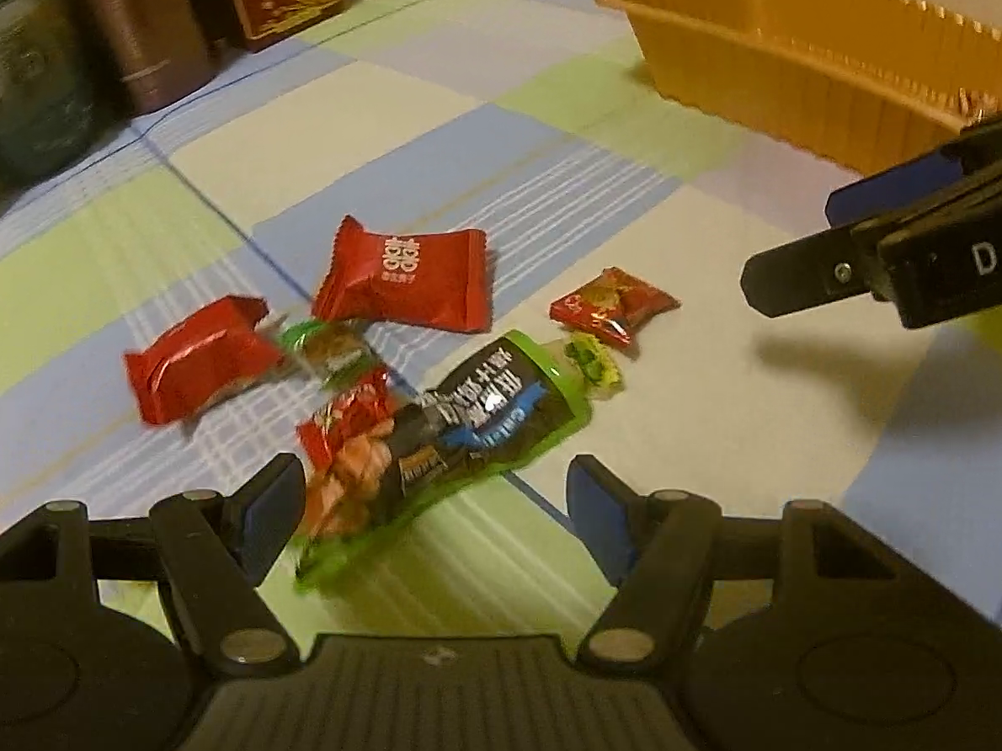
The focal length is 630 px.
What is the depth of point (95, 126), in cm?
46.0
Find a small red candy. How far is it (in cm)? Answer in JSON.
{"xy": [615, 302], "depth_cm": 22.4}
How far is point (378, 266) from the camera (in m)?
0.24
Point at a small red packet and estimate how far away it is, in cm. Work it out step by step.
Location: (429, 279)
Edges: (330, 267), (488, 281)
Size in pixels = √((488 - 330)² + (281 - 267)²) = 159 px
Physical size ≈ 6.4 cm
Distance from the camera = focal length × physical size / size in pixels = 630 × 6.4 / 159 = 25.4 cm
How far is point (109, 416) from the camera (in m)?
0.25
